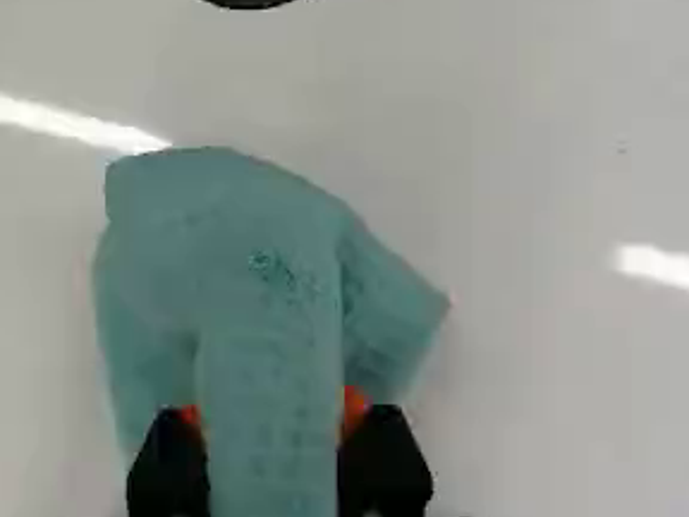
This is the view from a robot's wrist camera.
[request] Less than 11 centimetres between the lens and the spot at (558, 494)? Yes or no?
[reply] No.
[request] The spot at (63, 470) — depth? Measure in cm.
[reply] Approx. 20.7 centimetres.
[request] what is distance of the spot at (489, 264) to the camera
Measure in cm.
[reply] Approx. 24.3 centimetres.
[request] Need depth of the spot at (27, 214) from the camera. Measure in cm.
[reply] Approx. 23.0 centimetres.
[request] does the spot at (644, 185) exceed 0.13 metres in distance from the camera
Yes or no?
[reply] Yes.
